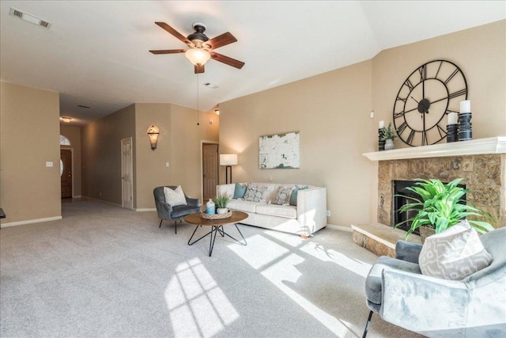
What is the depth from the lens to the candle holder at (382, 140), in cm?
341.6
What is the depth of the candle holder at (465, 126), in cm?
235.5
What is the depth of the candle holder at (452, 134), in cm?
252.0
